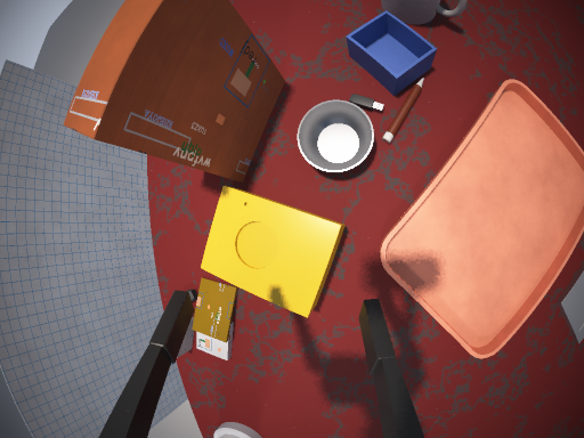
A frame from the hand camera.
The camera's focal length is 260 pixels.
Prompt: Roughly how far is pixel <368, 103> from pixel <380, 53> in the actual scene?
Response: About 81 millimetres.

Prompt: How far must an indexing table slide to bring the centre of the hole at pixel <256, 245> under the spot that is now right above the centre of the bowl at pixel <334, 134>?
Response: About 140 millimetres.

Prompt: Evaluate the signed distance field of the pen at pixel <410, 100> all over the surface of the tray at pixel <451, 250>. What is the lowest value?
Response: About 62 millimetres.

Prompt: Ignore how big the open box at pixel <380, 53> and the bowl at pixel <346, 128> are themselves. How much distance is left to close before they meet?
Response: About 50 millimetres.

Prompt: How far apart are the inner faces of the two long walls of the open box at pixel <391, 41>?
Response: About 61 millimetres.

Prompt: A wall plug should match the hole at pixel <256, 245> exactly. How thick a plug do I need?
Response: About 50 millimetres.

